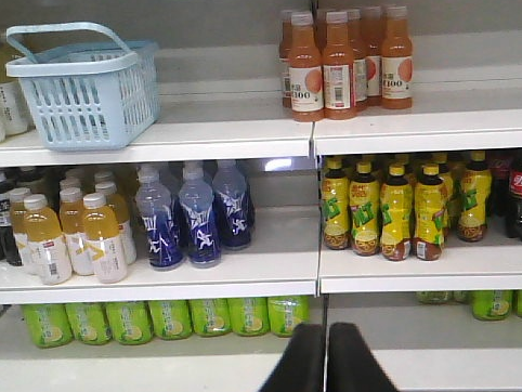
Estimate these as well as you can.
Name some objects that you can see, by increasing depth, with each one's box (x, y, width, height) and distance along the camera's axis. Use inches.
1. light blue plastic basket: [6, 22, 154, 129]; 35.4 in
2. orange juice bottle: [323, 11, 33, 109]; 39.9 in
3. orange juice bottle: [288, 12, 36, 110]; 40.1 in
4. orange juice bottle: [347, 9, 20, 103]; 41.5 in
5. orange juice bottle: [381, 5, 32, 104]; 42.2 in
6. yellow bottle: [24, 194, 49, 91]; 42.3 in
7. green can: [105, 301, 48, 44]; 50.8 in
8. green can: [267, 296, 43, 41]; 50.9 in
9. green can: [65, 302, 47, 43]; 51.2 in
10. green can: [21, 304, 52, 44]; 51.3 in
11. green can: [148, 300, 45, 40]; 51.4 in
12. green can: [227, 297, 43, 39]; 51.6 in
13. green can: [471, 290, 42, 31]; 51.7 in
14. green can: [188, 299, 43, 38]; 51.7 in

